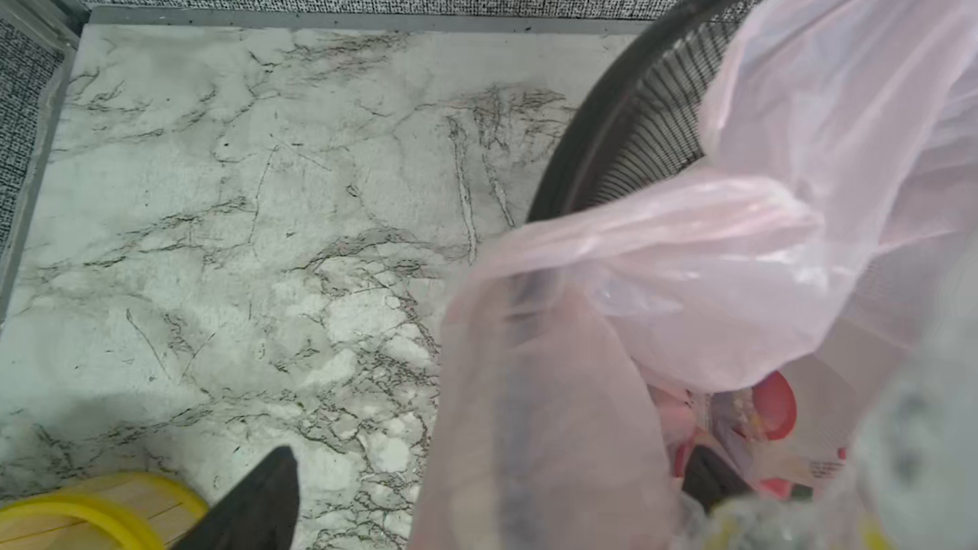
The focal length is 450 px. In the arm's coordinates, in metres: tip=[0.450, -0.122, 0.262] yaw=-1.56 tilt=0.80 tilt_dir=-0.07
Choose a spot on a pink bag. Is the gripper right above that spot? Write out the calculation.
Pink bag: pixel (799, 241)
Going straight down, the gripper lands at: (458, 402)
Gap right in the picture ≈ 0.051 m
Gap up in the picture ≈ 0.037 m
Picture right, in the arm's axes = (cos(yaw), sin(yaw)) = (cos(-1.56), sin(-1.56)) = (0.011, -1.000)
Picture up, in the arm's axes = (-sin(yaw), cos(yaw)) = (1.000, 0.011)
Move = gap right × picture right + gap up × picture up = 0.051 × (0.011, -1.000) + 0.037 × (1.000, 0.011) = (0.038, -0.051) m
Goal = tip + move = (0.450, -0.122) + (0.038, -0.051) = (0.488, -0.173) m
Length of the move = √(0.038² + (-0.051)²) = 0.064 m
Lined up (within 0.02 m)? 0.064 ≥ 0.02, so no
